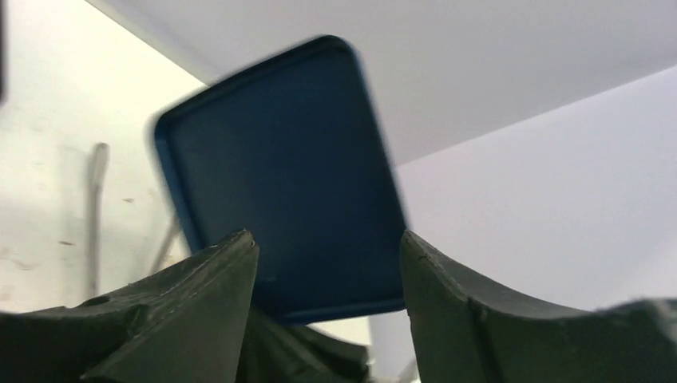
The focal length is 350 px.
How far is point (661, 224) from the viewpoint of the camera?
69.7 centimetres

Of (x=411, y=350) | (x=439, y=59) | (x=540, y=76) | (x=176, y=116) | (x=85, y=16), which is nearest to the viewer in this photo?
(x=176, y=116)

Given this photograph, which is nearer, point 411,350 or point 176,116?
point 176,116

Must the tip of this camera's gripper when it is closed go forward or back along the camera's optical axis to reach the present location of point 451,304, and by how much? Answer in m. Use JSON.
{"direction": "back", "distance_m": 0.072}

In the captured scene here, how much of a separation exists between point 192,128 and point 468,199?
0.80 m

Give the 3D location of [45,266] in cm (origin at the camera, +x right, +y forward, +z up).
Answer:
(-30.2, 35.4, -7.4)

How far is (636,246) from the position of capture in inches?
27.73

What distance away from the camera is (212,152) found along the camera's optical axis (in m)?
0.27

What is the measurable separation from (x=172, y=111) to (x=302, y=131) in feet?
0.38

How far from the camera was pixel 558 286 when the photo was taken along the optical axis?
74.8 cm

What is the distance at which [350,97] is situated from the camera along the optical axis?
0.22m

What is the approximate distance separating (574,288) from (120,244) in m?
0.85

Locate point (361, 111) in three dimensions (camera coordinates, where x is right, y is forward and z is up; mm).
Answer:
(16, 217, 53)

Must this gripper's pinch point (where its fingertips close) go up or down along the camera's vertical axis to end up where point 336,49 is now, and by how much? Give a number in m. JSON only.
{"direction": "up", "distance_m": 0.108}

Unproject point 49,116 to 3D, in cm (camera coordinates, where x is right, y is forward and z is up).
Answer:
(-33.9, 40.2, 9.4)

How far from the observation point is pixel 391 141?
0.94 meters

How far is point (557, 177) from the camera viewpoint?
82.3 cm

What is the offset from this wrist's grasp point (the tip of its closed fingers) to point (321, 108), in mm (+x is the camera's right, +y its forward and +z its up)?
(-5, 76, 74)

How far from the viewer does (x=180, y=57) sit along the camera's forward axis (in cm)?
62.5

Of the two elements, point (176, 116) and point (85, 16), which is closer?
point (176, 116)

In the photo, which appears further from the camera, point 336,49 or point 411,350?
point 411,350

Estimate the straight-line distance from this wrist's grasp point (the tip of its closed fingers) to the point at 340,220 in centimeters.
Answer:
9.0

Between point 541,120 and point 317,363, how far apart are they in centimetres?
89.1

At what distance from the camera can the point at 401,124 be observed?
2.869ft

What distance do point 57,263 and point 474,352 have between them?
1.454 feet

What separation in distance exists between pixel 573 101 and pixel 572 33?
248 millimetres

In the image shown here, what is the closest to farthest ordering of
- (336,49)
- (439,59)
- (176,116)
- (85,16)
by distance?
(336,49) → (176,116) → (85,16) → (439,59)
